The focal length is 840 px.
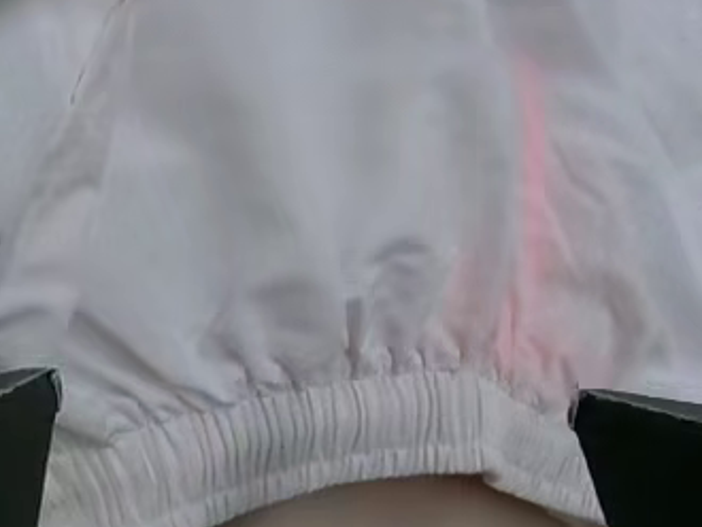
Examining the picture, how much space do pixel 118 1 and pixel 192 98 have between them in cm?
2.6

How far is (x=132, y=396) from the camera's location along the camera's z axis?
15.0 centimetres

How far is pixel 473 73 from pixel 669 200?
10.0 cm

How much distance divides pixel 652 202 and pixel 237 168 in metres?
0.164

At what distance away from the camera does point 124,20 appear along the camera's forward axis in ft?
0.566

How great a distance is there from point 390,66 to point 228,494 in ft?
0.391

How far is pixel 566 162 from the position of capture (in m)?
0.283

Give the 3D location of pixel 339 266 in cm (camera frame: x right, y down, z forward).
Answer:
(-0.3, 0.1, 19.5)

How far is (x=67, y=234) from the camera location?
14.7 centimetres

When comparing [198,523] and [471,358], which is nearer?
[198,523]

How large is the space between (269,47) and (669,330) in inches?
6.31

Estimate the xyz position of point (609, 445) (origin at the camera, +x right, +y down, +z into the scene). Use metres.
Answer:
(0.029, 0.020, 0.096)

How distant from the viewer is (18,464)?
0.083 metres

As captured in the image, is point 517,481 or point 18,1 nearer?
point 18,1

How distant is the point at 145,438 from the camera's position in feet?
0.491

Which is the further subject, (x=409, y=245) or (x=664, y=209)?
(x=664, y=209)

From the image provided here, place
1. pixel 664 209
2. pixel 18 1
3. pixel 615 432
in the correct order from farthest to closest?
pixel 664 209 > pixel 18 1 > pixel 615 432

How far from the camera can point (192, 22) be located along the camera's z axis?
0.194 meters

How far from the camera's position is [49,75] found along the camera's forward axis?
15.0 centimetres

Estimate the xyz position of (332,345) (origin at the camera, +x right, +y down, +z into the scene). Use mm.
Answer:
(-4, 18, 188)

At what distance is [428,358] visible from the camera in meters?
0.211

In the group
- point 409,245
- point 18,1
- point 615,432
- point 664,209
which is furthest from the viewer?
point 664,209

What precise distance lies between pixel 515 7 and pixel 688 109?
11.7 centimetres
